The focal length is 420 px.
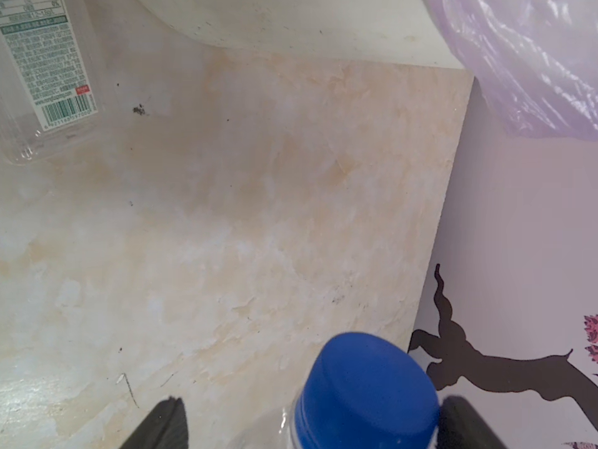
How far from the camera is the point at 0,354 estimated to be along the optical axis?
9.97 inches

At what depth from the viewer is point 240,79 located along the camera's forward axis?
0.333 meters

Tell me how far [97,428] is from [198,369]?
3.35 inches

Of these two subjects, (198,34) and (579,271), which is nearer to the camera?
(198,34)

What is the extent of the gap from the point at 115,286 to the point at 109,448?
0.118 m

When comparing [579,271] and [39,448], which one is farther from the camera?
[579,271]

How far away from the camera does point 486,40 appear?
0.128 metres

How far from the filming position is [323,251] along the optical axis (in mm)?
477

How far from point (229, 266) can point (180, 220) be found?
0.068 metres

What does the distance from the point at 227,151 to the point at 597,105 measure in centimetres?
26.0

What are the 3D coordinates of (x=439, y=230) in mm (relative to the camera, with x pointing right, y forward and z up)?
(265, 782, -7)

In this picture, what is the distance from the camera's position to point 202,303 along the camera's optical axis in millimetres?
359

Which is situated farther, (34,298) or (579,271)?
(579,271)

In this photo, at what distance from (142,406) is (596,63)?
1.141 feet

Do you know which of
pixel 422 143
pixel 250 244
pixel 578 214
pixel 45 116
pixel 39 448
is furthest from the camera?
pixel 578 214

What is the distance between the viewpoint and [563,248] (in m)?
0.660

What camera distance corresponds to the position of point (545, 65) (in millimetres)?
127

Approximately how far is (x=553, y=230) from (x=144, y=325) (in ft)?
2.076

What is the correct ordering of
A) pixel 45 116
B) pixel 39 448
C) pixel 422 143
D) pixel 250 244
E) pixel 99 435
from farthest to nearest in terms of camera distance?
pixel 422 143 → pixel 250 244 → pixel 99 435 → pixel 39 448 → pixel 45 116

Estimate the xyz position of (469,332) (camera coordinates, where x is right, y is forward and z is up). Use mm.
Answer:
(296, 734, -170)

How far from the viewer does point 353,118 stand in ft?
1.524

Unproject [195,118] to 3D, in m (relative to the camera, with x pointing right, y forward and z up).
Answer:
(-0.076, 0.310, 0.075)

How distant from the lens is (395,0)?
14.3 cm
